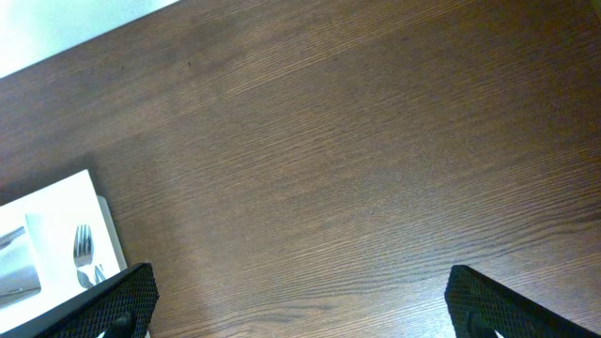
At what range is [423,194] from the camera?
1.103 feet

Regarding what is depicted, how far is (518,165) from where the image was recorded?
325mm

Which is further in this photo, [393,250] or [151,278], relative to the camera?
[393,250]

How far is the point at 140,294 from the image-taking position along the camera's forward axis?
0.284 feet

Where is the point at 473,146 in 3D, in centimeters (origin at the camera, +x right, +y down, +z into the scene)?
(19.3, -2.3, 33.3)

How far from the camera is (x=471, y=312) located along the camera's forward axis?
0.081 metres

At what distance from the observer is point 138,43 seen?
0.395 metres

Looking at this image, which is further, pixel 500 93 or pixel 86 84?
pixel 86 84

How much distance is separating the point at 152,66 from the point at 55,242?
243 mm

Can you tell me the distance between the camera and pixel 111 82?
396 millimetres

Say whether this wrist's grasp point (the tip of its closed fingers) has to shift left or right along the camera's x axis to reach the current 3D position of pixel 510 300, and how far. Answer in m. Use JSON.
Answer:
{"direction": "right", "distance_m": 0.048}

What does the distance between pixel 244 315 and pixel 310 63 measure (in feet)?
1.006

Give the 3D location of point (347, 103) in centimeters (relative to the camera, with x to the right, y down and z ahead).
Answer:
(5.8, -7.4, 35.4)

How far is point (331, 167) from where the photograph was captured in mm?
351

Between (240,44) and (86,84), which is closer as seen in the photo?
(240,44)

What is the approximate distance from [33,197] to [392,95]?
42.6cm

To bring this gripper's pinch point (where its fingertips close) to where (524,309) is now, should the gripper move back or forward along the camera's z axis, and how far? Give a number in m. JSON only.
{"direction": "back", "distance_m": 0.030}

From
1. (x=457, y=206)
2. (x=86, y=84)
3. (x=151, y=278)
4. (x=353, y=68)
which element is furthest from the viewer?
(x=86, y=84)

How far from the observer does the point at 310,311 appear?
1.126ft

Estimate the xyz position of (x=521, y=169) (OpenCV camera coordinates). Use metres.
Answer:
(0.241, 0.002, 0.325)

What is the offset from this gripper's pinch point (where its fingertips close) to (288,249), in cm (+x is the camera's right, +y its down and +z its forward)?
(-1.0, 5.9, 25.6)

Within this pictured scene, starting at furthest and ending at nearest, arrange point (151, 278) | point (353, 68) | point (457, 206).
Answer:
point (353, 68) → point (457, 206) → point (151, 278)

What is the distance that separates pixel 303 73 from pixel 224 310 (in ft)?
0.967

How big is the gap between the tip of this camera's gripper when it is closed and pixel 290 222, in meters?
0.260

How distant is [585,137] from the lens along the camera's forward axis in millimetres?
319

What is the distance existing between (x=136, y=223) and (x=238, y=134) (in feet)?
0.556

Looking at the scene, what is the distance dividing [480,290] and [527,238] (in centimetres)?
31.5
